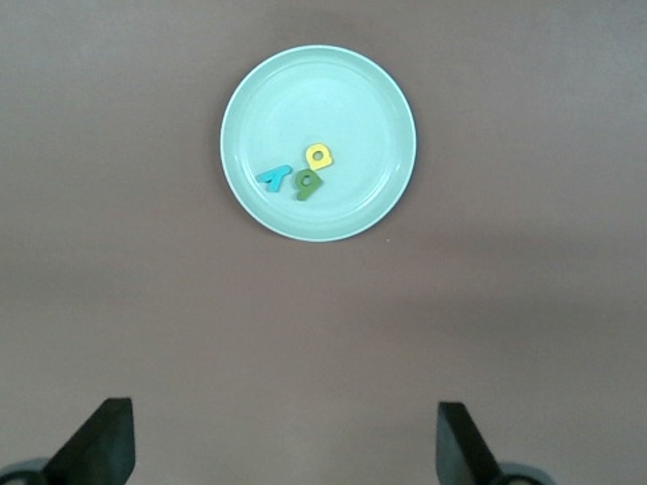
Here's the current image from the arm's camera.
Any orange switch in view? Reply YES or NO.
NO.
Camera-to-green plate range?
~52.6 cm.
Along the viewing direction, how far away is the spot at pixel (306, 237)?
~55.1 cm.
